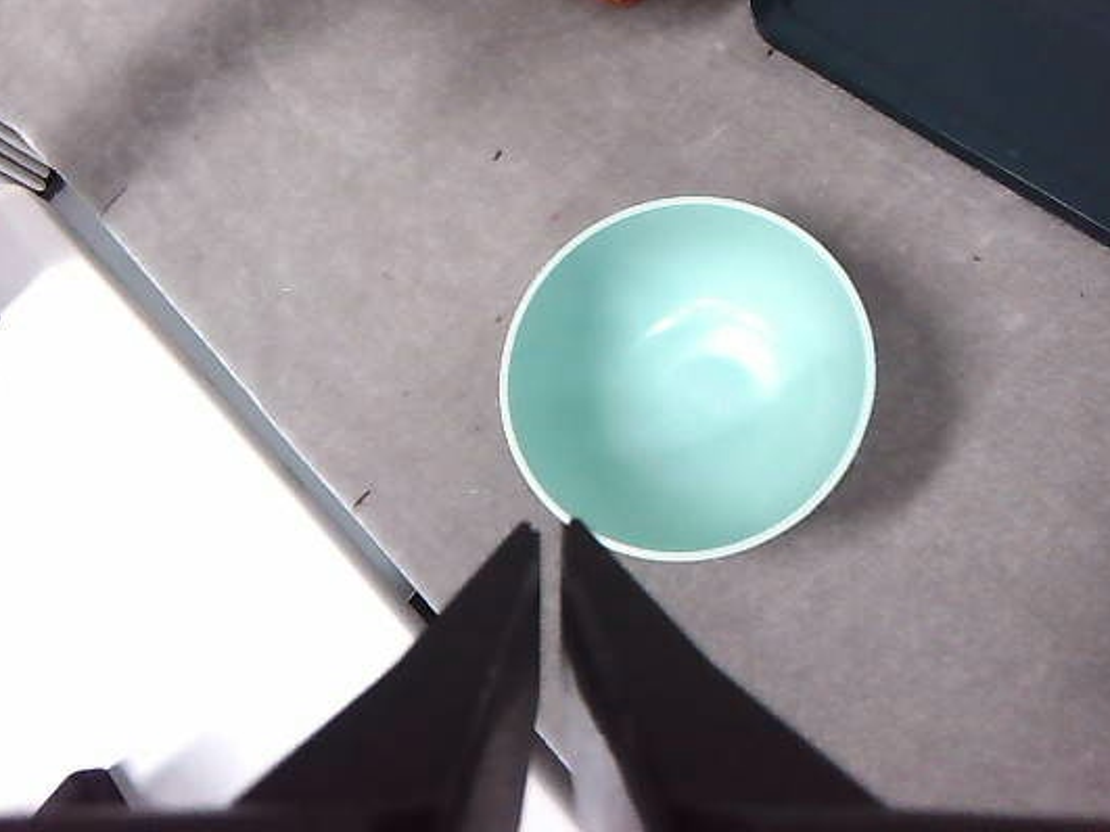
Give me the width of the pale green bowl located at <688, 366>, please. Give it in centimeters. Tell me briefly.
The physical width of the pale green bowl located at <688, 366> comes out to 11.9cm.

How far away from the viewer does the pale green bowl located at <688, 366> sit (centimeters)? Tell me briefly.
The range from the camera to the pale green bowl located at <688, 366> is 35.3cm.

